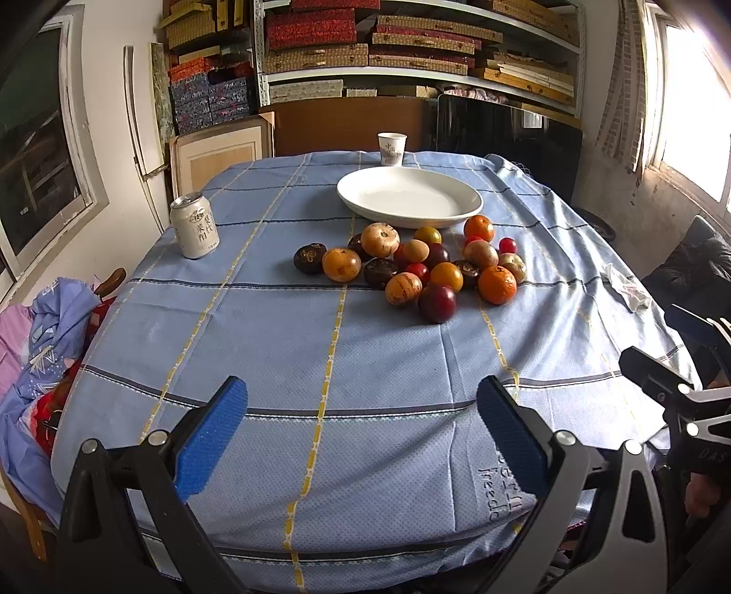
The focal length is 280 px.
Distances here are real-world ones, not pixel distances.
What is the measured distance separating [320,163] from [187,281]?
1.664ft

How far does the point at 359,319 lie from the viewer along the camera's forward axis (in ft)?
0.939

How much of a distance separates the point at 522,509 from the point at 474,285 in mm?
249

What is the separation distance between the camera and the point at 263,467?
0.164 m

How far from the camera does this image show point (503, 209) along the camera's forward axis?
0.499m

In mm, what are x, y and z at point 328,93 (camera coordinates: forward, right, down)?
(1196, -176, -1106)

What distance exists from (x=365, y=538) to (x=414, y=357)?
6.22 inches

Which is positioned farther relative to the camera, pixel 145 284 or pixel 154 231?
pixel 154 231

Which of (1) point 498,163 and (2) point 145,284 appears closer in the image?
(2) point 145,284

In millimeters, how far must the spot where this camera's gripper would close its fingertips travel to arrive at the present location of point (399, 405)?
89

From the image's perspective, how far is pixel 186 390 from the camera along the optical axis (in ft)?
0.707

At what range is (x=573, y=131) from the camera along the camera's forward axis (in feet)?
3.566

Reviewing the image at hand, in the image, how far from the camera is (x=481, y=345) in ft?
0.827

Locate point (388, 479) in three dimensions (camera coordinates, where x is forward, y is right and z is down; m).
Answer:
(0.153, 0.017, 0.113)

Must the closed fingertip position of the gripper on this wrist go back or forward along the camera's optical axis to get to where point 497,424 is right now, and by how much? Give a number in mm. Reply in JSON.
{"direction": "back", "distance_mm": 44}

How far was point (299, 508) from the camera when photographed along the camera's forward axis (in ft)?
0.439

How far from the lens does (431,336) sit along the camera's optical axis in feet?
0.865

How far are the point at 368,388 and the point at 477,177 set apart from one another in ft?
2.127

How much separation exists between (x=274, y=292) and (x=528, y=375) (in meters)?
0.281

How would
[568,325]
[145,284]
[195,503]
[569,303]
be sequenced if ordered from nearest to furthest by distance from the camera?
[195,503] < [568,325] < [569,303] < [145,284]

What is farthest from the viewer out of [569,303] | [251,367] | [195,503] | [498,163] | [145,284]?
[498,163]

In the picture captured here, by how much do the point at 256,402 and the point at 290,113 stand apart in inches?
58.98

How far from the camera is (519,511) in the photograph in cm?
12.2

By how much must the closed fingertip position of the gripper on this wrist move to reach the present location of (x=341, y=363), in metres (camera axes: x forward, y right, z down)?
(0.110, -0.018, 0.019)

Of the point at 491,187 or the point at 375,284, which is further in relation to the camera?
the point at 491,187

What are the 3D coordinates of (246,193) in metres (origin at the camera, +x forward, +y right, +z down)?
(0.549, -0.253, -0.238)

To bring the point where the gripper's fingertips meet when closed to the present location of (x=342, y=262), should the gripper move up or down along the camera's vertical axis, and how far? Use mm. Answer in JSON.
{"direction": "up", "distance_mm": 78}
